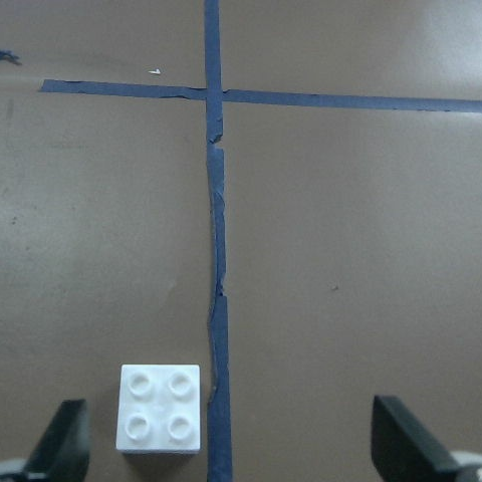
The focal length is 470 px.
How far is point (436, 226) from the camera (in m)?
0.25
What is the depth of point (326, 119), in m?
0.28
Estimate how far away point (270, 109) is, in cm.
28.4
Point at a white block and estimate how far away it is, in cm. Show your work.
Pixel: (158, 417)
Edges: (158, 365), (158, 452)
Apparent span = 452 − 365 = 87 px
True span ≈ 3.2 cm
Distance = focal length × true span ÷ apparent span = 470 × 3.2 ÷ 87 = 17.3 cm
